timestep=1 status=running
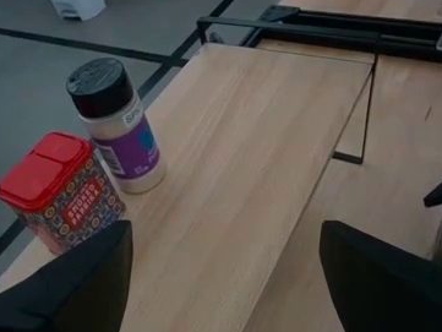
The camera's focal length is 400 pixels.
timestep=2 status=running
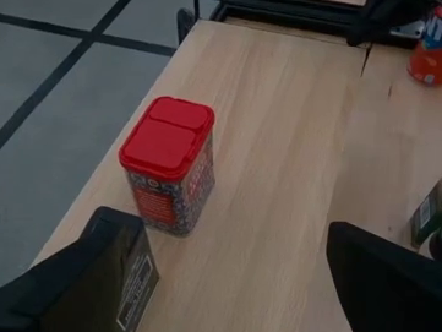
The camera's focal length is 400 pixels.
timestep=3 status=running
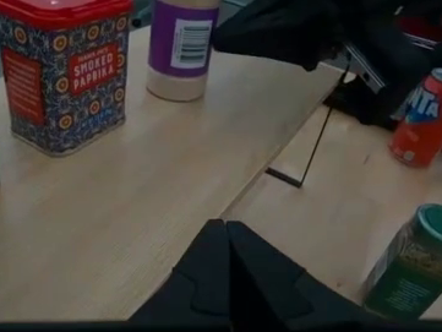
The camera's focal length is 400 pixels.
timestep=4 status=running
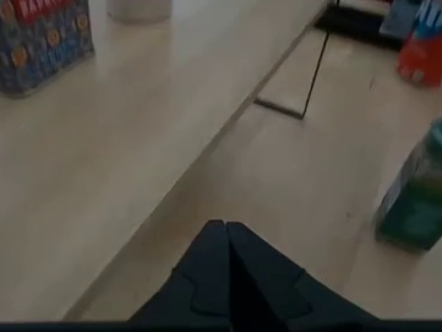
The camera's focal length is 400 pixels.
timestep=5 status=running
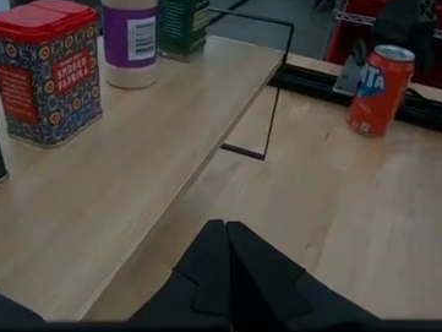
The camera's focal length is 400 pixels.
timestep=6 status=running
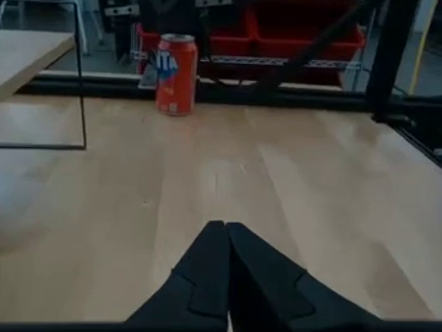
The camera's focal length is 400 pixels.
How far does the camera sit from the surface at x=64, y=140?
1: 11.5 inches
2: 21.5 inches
2
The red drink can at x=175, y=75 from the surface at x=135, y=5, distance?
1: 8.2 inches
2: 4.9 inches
2
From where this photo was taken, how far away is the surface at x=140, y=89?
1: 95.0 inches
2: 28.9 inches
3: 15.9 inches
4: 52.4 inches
2
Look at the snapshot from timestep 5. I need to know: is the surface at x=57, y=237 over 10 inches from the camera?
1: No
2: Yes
1
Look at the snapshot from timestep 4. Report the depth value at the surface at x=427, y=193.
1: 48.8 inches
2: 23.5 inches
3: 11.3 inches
3
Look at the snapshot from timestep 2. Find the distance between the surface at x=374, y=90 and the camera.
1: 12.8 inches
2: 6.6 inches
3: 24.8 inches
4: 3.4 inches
3
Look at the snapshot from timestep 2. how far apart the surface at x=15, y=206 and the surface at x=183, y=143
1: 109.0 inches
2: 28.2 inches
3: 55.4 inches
3
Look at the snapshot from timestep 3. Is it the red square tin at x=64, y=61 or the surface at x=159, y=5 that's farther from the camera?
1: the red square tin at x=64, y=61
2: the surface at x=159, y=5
2
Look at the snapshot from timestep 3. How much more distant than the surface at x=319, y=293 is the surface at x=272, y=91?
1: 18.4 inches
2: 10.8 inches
2
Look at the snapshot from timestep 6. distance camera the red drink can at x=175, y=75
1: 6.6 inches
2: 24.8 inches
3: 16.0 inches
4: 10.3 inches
2
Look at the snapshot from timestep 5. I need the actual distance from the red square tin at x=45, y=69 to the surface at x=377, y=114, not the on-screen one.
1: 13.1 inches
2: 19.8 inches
2
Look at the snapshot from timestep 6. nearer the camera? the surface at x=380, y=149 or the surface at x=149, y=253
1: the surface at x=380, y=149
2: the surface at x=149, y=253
2
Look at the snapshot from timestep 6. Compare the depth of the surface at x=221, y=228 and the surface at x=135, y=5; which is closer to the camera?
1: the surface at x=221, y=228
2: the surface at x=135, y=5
1
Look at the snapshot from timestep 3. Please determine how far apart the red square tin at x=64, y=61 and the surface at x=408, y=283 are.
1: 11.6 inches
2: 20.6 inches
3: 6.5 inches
1
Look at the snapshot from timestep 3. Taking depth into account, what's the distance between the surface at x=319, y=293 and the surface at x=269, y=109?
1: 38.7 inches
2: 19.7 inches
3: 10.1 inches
3
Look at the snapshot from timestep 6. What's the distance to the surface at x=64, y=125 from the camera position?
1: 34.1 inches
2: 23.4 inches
2
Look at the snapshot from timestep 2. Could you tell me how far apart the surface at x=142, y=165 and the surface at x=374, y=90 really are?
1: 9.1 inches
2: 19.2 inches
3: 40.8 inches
2
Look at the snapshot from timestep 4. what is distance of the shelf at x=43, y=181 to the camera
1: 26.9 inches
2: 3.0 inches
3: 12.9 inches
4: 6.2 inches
4
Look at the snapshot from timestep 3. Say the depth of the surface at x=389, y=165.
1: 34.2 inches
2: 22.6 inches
2
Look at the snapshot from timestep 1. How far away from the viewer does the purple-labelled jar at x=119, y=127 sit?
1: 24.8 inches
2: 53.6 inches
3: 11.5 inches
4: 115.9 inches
3
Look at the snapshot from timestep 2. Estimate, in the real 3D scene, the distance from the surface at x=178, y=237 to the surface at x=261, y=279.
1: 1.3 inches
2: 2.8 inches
2
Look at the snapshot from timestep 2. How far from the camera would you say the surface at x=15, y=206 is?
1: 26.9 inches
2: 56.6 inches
2
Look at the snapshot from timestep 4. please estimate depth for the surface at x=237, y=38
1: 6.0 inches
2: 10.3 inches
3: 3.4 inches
2
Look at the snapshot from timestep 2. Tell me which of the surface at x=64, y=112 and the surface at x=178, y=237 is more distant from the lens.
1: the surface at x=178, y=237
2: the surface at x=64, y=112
2
